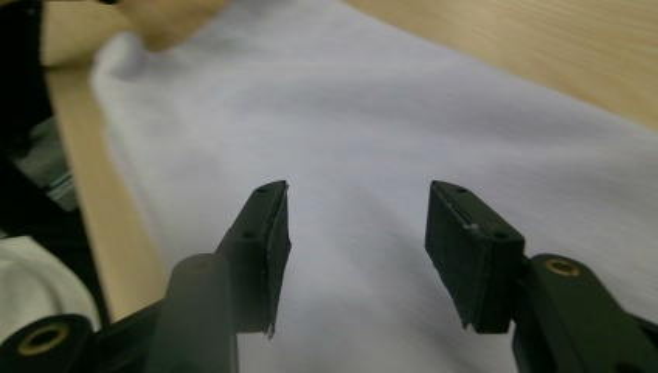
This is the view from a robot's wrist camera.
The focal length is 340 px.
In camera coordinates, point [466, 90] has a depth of 0.187m.
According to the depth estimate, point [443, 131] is 0.176m from the camera.
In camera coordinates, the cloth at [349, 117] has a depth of 0.197m.
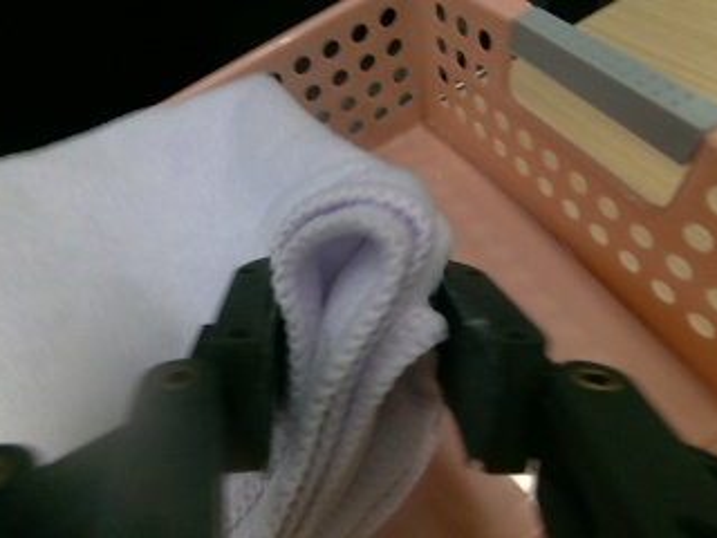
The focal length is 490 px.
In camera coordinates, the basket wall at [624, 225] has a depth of 0.178m.
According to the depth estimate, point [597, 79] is 0.164m from the camera.
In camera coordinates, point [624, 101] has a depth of 0.158m.
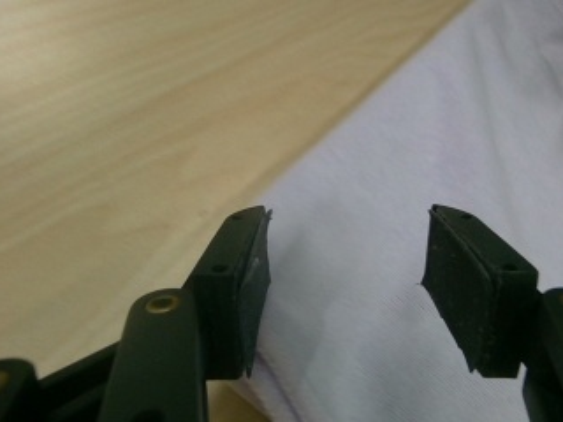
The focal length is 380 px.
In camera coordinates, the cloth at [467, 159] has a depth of 0.203m.
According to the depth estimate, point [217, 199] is 0.158m from the camera.
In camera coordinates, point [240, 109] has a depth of 0.186m.
